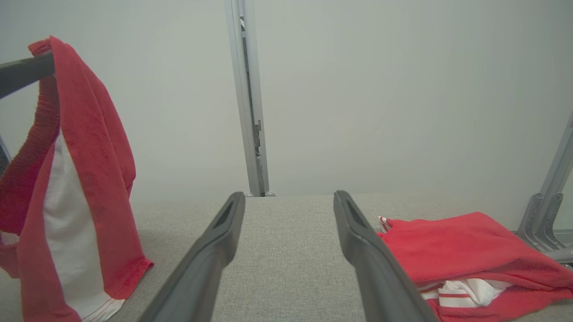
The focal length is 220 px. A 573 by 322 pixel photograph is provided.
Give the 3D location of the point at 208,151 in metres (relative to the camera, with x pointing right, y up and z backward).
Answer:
(-0.263, 0.032, -0.769)

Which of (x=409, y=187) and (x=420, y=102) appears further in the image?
(x=409, y=187)

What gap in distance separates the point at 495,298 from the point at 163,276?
0.38 metres

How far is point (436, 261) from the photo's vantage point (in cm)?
24.2

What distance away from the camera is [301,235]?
34.9 centimetres

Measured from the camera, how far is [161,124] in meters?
0.74

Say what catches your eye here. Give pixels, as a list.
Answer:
- garment [81, 179]

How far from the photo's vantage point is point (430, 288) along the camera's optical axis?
0.23 metres

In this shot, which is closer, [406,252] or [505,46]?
[406,252]

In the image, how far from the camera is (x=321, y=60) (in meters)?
0.66

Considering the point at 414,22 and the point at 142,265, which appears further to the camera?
the point at 414,22

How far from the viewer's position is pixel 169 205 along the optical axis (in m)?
0.48

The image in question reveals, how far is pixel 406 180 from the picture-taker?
2.508 ft

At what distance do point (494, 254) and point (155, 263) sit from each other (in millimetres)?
419

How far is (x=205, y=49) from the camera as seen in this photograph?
65.6 cm

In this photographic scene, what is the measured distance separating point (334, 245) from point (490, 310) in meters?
0.18

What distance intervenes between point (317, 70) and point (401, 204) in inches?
17.56

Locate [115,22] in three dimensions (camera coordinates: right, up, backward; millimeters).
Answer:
(-504, 415, -636)
